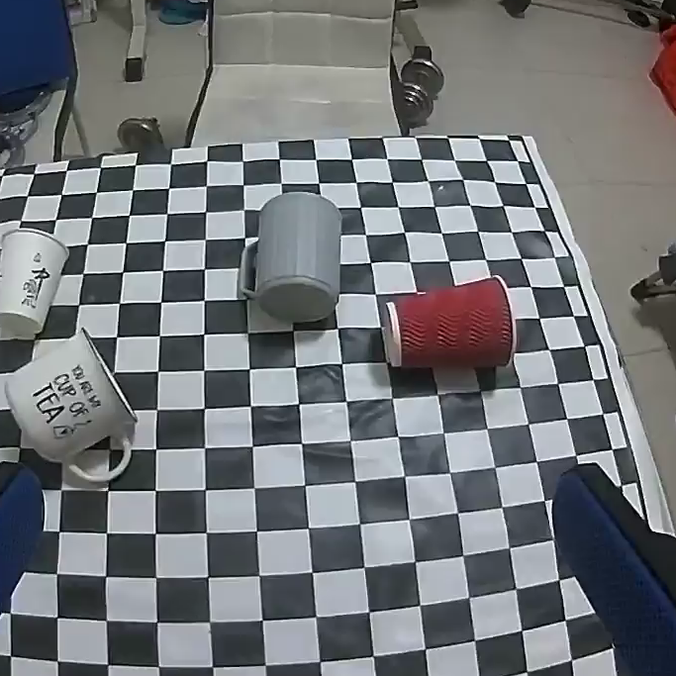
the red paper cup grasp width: 8 centimeters.
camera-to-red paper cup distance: 59 centimeters.
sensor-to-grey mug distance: 62 centimeters.
